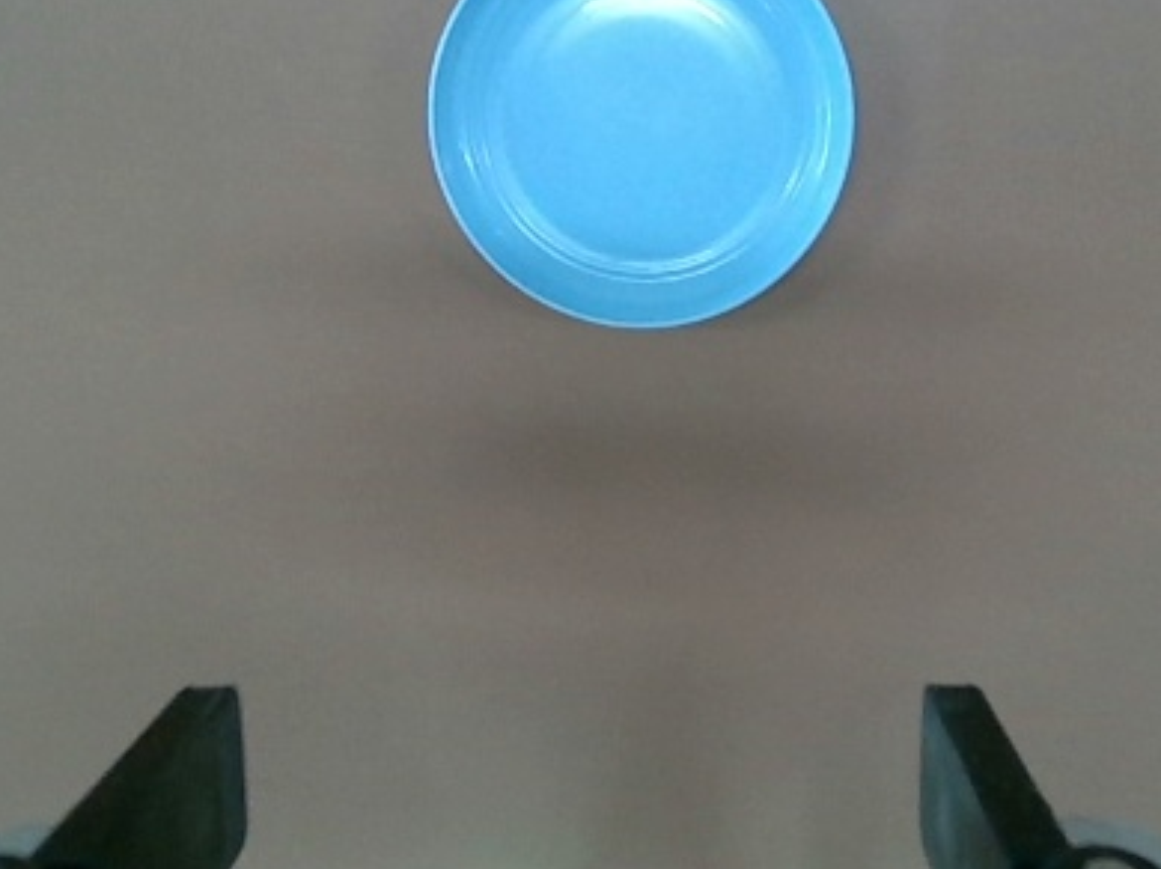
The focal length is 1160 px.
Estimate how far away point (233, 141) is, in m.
0.57
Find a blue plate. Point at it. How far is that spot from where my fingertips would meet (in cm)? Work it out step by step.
Where the fingertips would meet: at (585, 710), depth ≈ 16.4 cm
Blue plate: at (638, 75), depth ≈ 54.7 cm
Forward = object depth - fingertip depth = 54.7 - 16.4 = 38.3 cm
Right of the fingertips ≈ 0.1 cm
Down from the fingertips ≈ -15.6 cm
Straight-line distance = √(forward² + right² + down²) = √(38.3² + 0.1² + (-15.6)²) = 41.4 cm
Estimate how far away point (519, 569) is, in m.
0.62
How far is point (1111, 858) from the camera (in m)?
0.11
